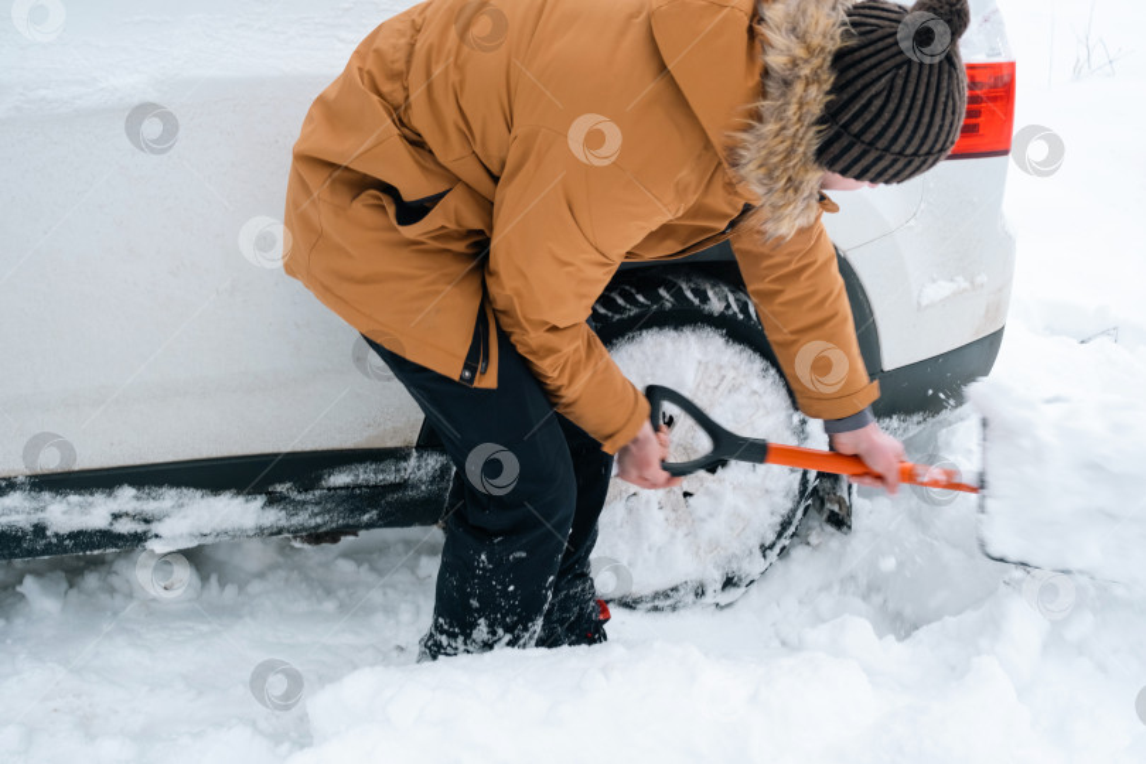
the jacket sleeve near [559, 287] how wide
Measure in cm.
Maybe 20.5 centimeters.
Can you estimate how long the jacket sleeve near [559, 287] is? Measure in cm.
around 50.4 centimeters
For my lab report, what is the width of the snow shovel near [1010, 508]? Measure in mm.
It measures about 307 millimeters.
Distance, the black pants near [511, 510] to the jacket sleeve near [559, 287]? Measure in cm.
Close to 47.2 centimeters.
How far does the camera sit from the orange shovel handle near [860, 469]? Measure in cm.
Estimated at 221.0 centimeters.
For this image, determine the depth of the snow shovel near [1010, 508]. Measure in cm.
Looks like 216.9 centimeters.
